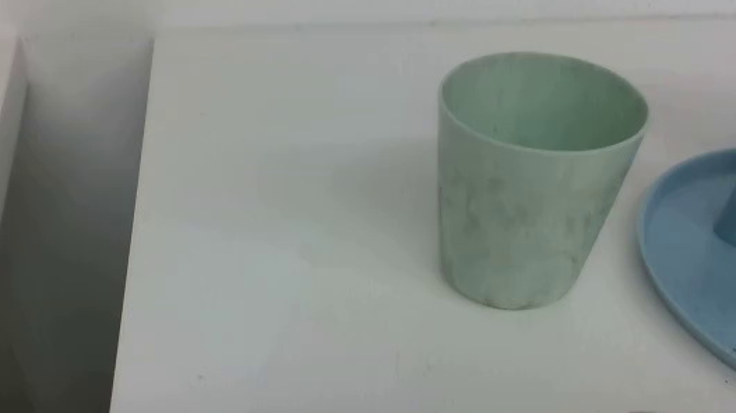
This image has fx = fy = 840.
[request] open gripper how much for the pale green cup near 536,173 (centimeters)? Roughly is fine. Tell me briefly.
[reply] About 7cm, judging by the image.
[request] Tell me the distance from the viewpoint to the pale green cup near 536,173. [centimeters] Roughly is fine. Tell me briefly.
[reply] Roughly 31cm from the viewpoint.
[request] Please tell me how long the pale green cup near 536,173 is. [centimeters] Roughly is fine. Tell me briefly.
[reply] Roughly 11cm at its longest.
